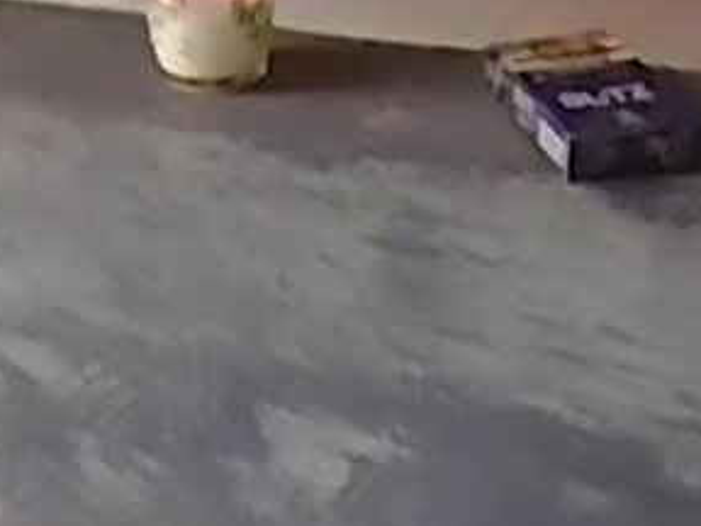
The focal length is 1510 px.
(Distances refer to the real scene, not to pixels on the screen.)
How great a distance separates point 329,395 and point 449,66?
150mm

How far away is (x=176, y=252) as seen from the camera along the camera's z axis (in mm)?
659

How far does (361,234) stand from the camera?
0.615m

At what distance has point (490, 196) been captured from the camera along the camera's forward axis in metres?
0.590

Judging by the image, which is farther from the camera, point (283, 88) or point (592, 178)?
point (283, 88)

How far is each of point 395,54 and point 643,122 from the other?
0.428 ft

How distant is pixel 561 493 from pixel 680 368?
83mm

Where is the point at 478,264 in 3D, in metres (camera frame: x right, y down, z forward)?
(0.050, 0.001, 0.603)

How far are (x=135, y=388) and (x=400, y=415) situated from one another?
0.434 feet

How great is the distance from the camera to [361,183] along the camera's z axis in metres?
0.603

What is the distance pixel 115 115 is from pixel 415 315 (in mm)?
153

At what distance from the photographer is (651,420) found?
60.7cm

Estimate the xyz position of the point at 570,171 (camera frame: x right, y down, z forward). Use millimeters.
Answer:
(79, -33, 551)

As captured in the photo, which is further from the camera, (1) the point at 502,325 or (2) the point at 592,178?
(1) the point at 502,325

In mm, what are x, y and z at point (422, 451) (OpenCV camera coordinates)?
(31, 81, 656)

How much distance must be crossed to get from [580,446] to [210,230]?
179 millimetres

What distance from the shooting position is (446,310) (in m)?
0.618

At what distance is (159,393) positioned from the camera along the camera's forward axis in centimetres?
69.8

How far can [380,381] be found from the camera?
644mm

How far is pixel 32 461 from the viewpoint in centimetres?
75.2

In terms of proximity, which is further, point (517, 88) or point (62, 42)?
point (62, 42)
